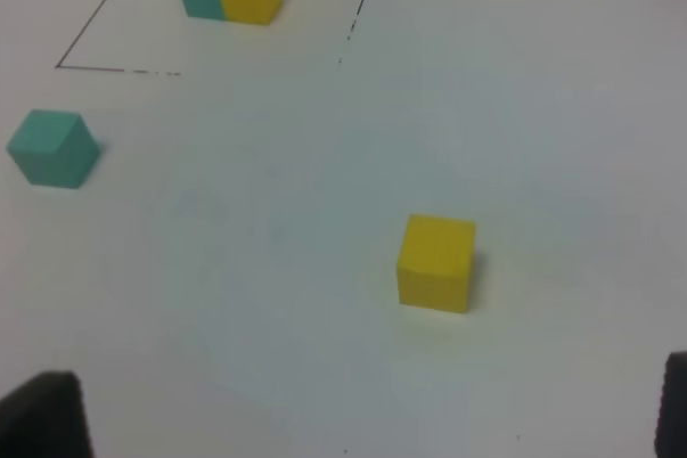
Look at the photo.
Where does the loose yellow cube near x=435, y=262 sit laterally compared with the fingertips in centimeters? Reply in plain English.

About 5.5 cm to the right, I think.

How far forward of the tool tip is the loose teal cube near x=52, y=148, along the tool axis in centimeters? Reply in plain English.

About 36.1 cm.

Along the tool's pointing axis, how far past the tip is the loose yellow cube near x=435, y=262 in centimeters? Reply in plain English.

24.5 cm forward.

